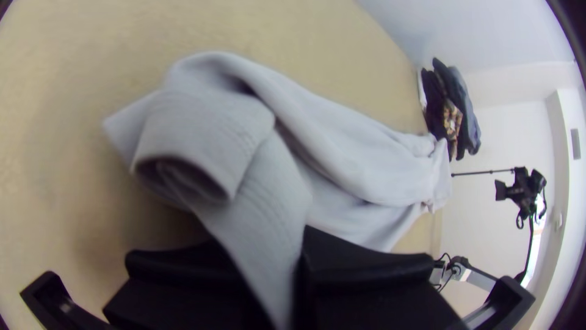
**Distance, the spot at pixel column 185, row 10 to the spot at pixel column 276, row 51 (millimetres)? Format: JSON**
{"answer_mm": 80}

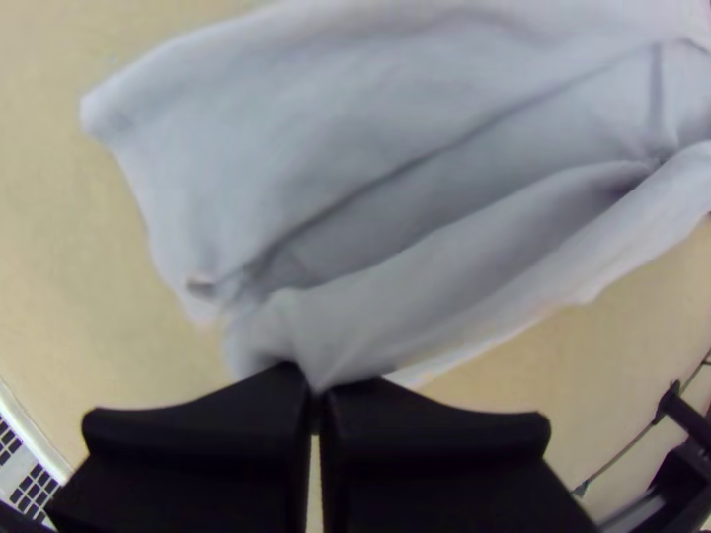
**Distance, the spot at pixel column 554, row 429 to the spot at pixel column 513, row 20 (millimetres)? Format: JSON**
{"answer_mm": 297}

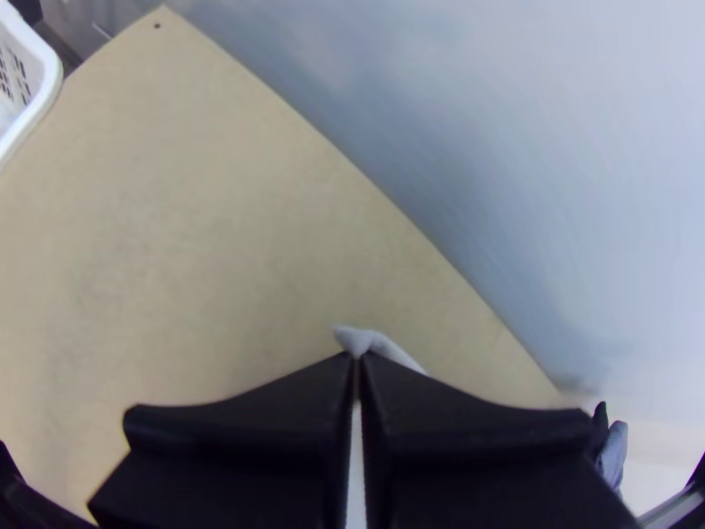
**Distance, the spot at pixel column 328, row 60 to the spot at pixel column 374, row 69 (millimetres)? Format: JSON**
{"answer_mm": 66}

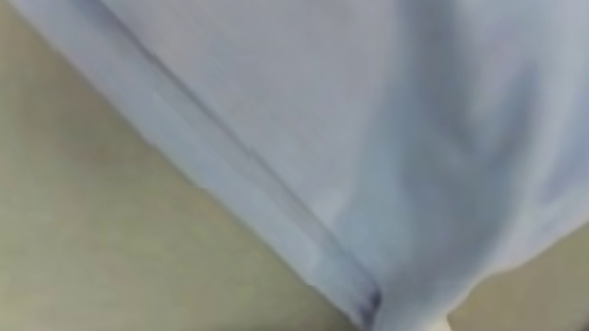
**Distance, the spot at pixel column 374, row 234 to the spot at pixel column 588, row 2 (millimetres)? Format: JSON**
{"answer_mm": 122}

